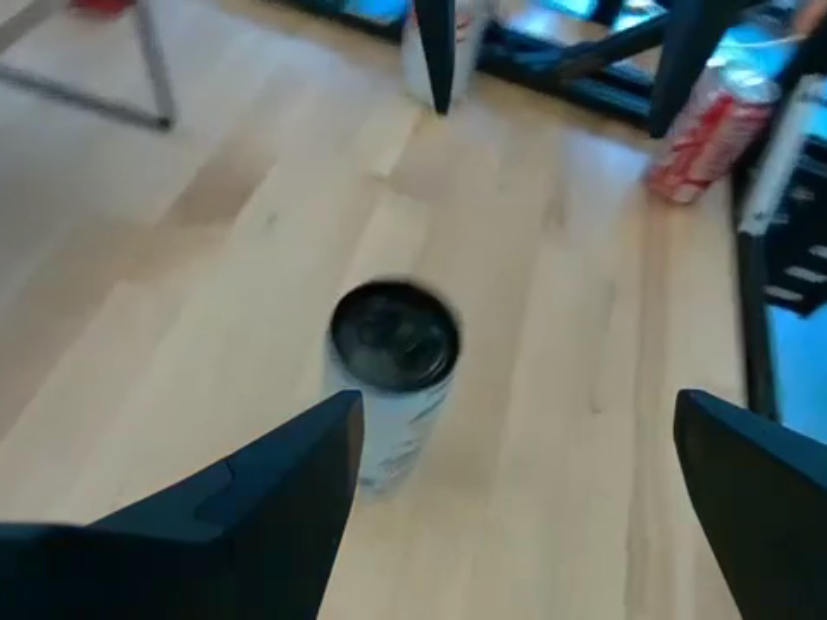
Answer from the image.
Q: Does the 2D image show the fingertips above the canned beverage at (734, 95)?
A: no
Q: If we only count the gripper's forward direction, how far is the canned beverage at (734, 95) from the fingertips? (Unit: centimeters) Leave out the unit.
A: 38.1
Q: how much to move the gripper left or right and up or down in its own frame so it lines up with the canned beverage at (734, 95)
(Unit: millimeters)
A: 207 right and 70 up
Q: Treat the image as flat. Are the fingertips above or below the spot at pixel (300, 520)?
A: above
